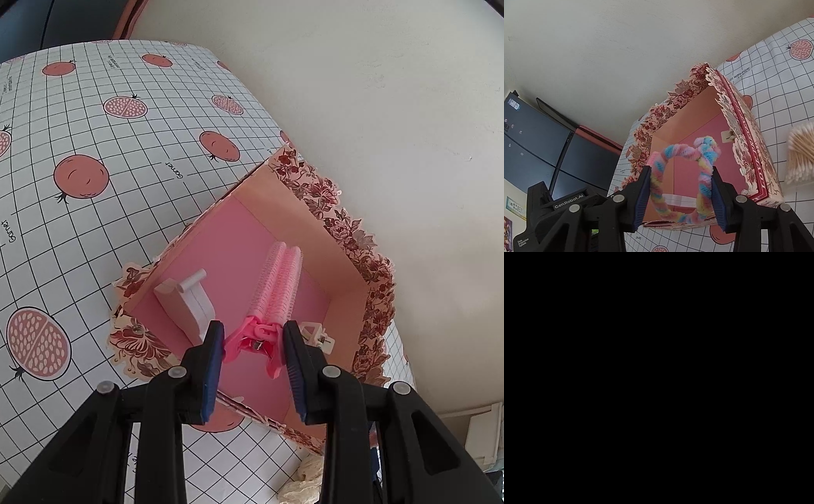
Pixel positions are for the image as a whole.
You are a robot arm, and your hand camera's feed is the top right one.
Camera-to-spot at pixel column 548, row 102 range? 133.0 centimeters
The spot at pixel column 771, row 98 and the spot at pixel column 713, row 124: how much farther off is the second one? 10.9 centimeters
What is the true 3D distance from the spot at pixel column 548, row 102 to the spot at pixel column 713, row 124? 168.2 centimeters
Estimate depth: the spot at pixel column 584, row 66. 71.5 centimeters
